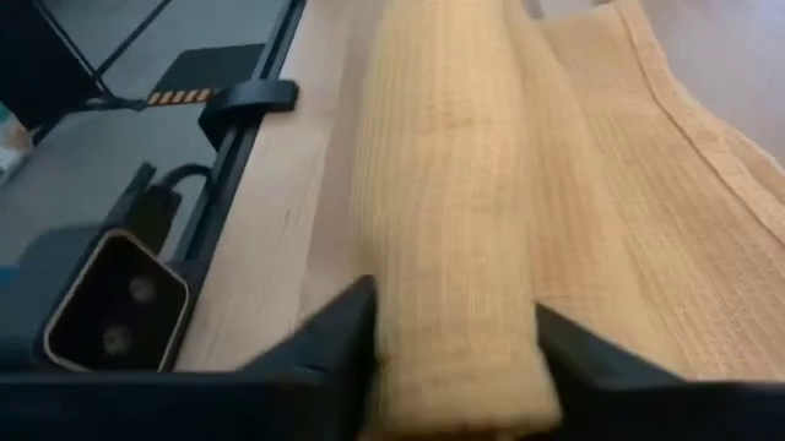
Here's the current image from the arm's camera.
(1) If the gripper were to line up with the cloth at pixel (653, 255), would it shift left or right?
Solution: right
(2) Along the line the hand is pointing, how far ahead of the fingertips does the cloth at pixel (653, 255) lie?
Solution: 29 millimeters
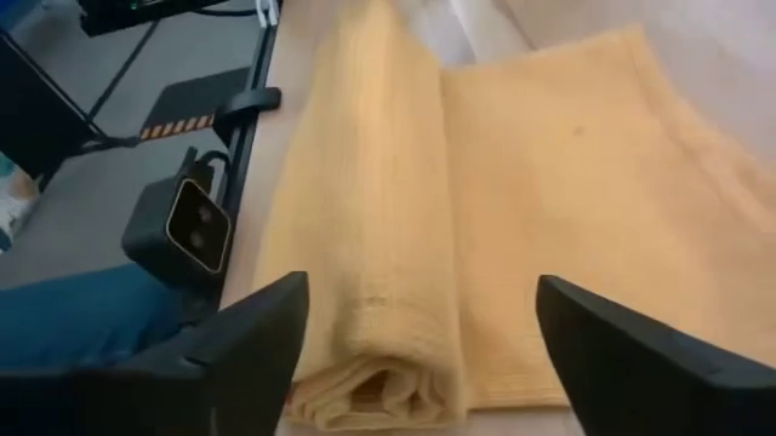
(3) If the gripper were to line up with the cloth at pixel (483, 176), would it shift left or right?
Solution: right
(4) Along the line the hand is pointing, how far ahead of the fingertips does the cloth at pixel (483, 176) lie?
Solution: 131 millimeters
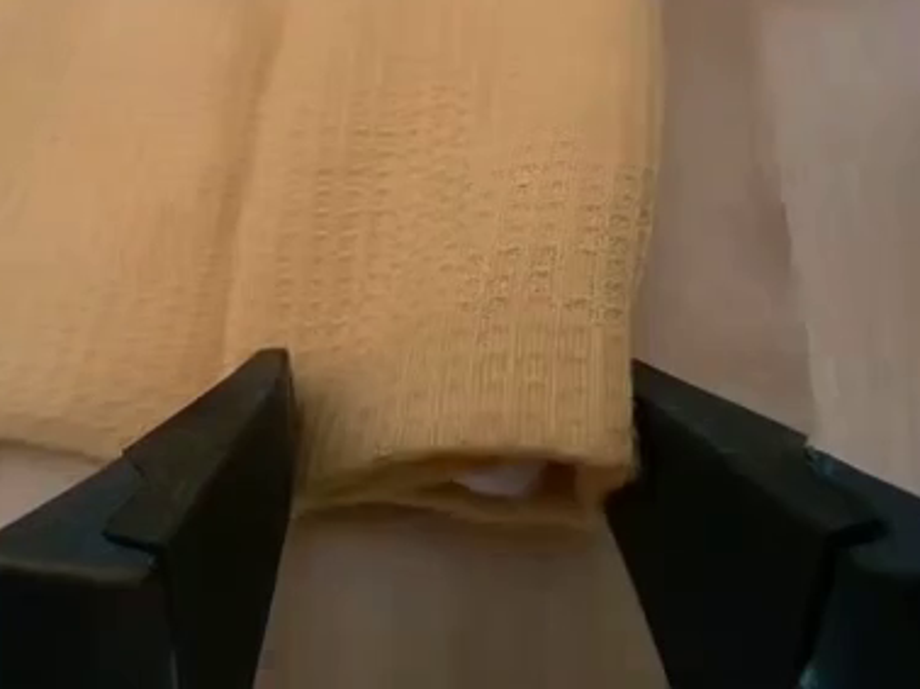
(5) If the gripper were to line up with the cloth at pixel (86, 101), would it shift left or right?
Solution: left
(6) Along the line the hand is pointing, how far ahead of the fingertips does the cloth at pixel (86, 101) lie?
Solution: 47 millimeters
